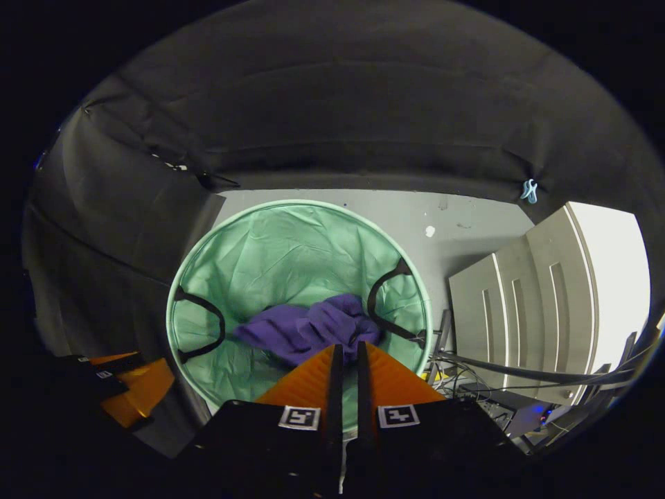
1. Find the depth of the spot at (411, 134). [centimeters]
56.2 centimeters
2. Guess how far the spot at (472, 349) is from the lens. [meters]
0.472 meters
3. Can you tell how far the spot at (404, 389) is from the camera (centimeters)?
8.2 centimeters
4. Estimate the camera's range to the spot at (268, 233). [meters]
0.414 meters
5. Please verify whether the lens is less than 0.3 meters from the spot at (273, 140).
no
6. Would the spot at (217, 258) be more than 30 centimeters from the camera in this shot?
yes
